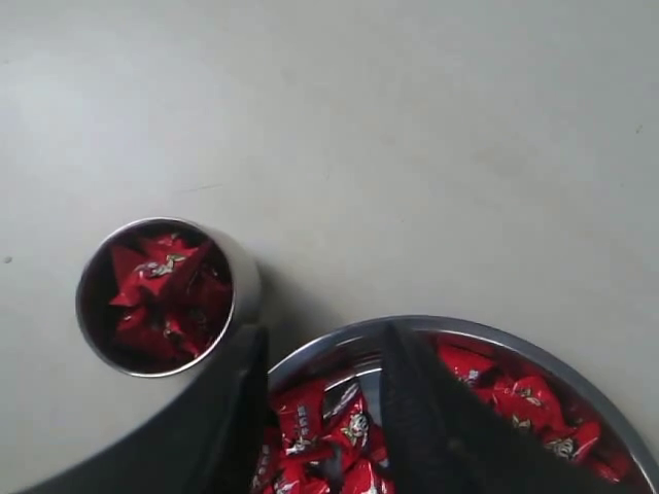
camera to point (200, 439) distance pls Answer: 0.071m
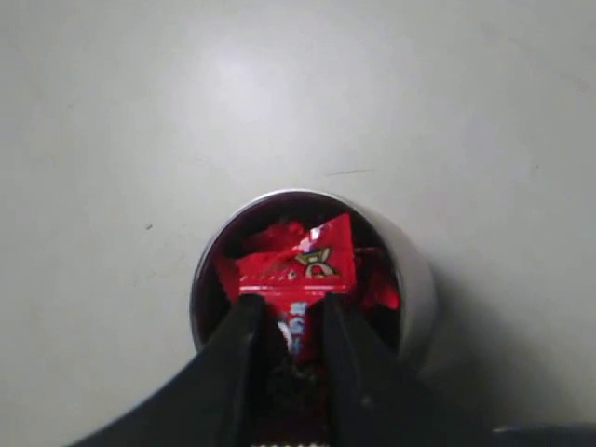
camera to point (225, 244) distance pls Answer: 0.142m
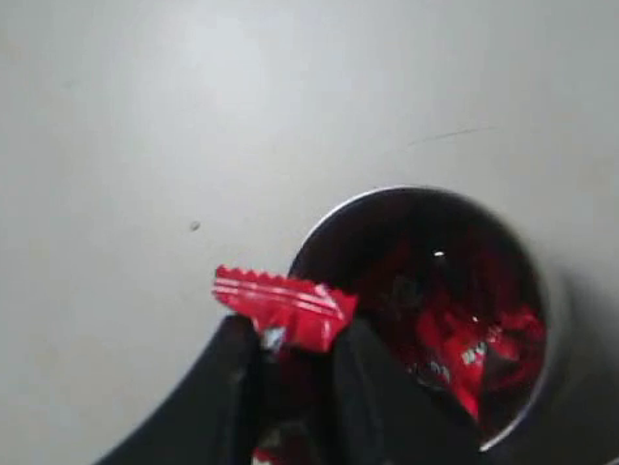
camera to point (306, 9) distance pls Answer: 0.267m
